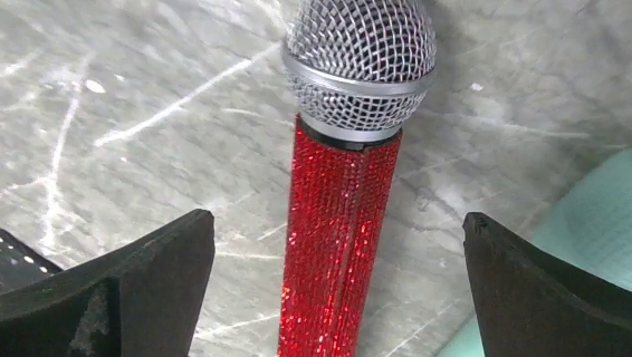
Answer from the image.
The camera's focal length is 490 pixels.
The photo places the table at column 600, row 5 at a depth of 15 cm.
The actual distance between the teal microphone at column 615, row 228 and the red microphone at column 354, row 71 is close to 10 cm.
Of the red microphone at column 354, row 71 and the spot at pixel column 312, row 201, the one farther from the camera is the spot at pixel column 312, row 201.
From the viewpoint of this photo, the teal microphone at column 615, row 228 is 15 cm away.
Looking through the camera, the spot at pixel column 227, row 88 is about 21 cm away.
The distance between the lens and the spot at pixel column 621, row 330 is 6 cm.
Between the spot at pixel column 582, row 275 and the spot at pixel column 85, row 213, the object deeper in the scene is the spot at pixel column 85, row 213.
